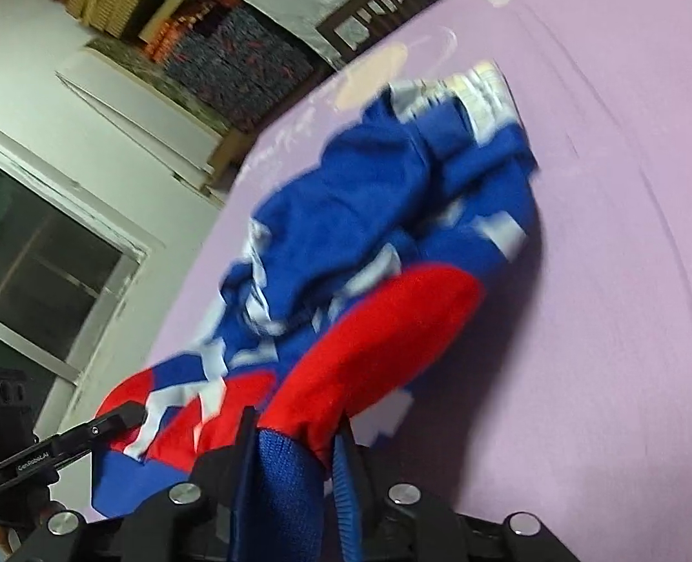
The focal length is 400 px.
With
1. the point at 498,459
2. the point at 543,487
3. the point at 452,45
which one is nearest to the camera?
the point at 543,487

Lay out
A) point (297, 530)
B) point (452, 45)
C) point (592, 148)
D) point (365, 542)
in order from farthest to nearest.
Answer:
point (452, 45), point (592, 148), point (297, 530), point (365, 542)

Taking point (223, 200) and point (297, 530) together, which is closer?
point (297, 530)

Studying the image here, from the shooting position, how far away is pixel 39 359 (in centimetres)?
105.4

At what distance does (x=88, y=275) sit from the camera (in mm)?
1283

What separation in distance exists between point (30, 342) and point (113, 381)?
0.347 m

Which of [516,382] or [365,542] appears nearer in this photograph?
[365,542]

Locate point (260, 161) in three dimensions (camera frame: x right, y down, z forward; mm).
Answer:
(-167, -245, 769)

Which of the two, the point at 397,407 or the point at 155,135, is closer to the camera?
the point at 397,407

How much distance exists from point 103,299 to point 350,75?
120.2cm

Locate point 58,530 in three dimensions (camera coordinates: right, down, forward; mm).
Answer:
(-52, 45, 48)

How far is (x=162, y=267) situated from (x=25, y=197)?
2.122ft

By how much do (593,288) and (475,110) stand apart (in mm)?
208

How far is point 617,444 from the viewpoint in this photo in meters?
0.120

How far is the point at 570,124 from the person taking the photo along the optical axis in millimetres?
235

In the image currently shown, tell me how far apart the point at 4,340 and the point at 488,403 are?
147.1 cm

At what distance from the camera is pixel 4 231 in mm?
1058

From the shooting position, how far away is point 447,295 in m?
0.145

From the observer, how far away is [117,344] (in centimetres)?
121.6

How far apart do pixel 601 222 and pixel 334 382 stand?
0.169m

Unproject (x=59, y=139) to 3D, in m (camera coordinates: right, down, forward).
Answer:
(-1.073, -0.593, 1.175)

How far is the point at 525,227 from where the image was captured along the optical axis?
0.194m

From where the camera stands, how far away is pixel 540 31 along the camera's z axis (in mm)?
326
